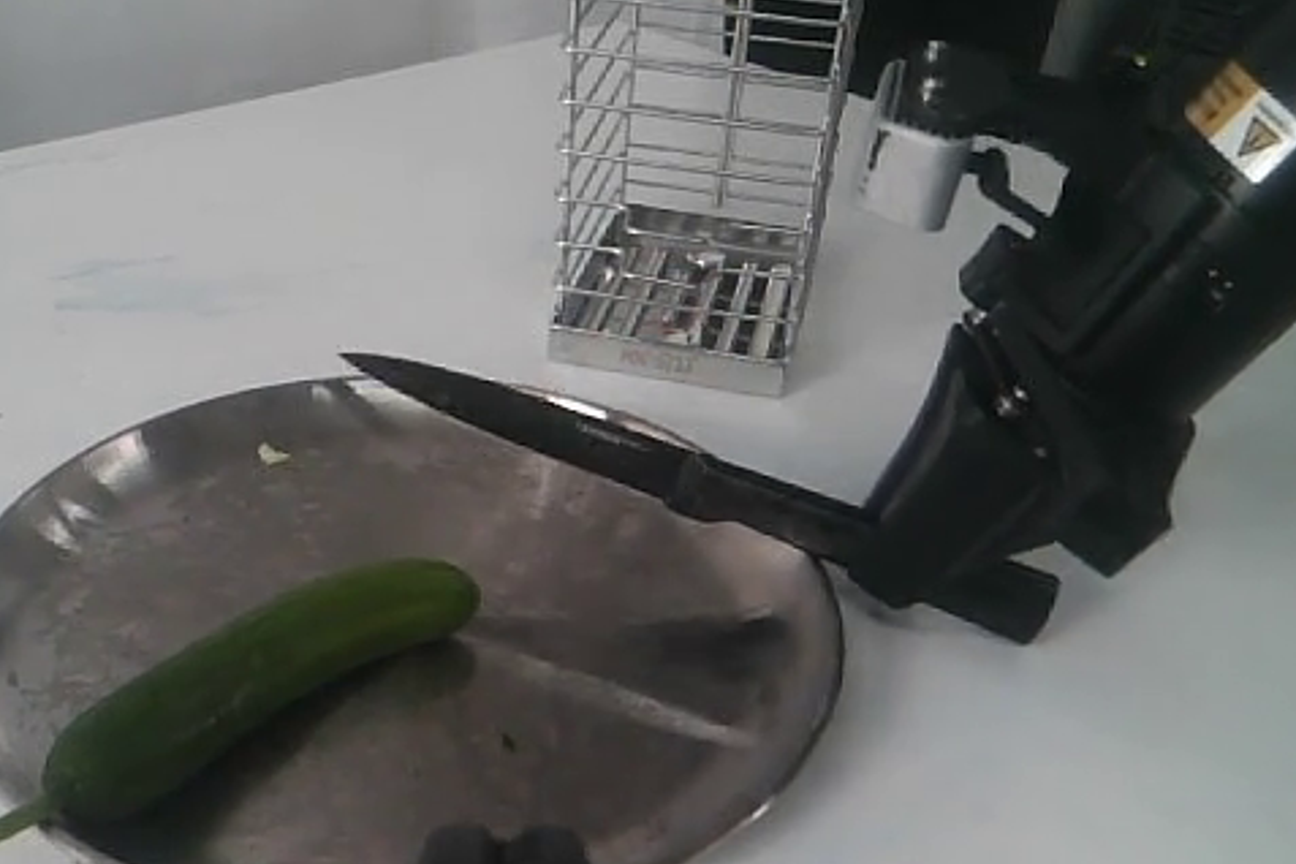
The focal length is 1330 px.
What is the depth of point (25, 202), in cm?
71.6
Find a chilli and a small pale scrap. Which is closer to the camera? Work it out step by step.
Chilli: pixel (256, 680), depth ≈ 35.5 cm
Small pale scrap: pixel (273, 455), depth ≈ 45.8 cm
Depths: 35.5 < 45.8
Closer: chilli
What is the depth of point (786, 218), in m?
0.72
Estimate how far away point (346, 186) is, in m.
0.75
